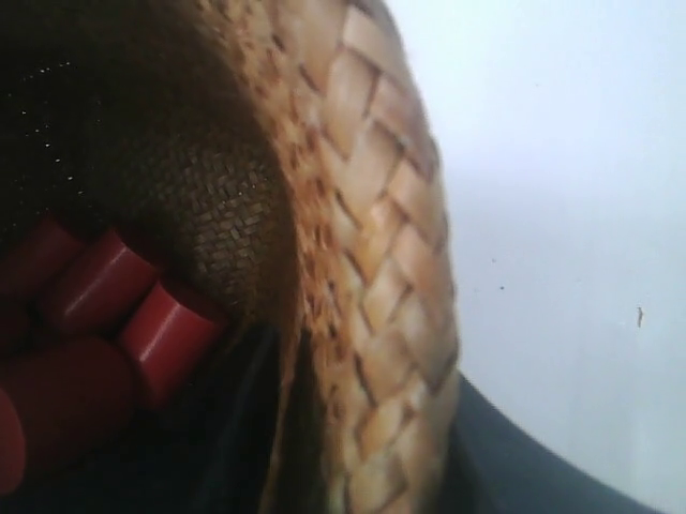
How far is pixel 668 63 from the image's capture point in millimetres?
392

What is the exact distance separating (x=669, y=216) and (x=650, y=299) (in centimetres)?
6.1

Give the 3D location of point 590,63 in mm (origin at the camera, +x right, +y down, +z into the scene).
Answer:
(177, -122, 381)

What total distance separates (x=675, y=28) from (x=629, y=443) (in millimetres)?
302

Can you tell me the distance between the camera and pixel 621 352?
1.171ft

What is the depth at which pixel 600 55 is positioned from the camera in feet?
1.257

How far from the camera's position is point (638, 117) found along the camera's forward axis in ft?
1.253

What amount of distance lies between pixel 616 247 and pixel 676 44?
0.165 meters

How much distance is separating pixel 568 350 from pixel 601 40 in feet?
0.732

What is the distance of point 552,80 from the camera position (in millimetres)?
374

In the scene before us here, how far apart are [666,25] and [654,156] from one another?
4.08 inches

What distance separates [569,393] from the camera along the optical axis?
34.7 cm

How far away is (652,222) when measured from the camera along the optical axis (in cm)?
37.3

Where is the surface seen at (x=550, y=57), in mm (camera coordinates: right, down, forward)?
(147, -125, 376)

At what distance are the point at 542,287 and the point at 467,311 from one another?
0.055 m

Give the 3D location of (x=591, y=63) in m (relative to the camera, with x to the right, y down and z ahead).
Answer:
(0.178, -0.122, 0.381)

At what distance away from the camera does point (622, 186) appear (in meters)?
0.373

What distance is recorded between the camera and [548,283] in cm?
35.4
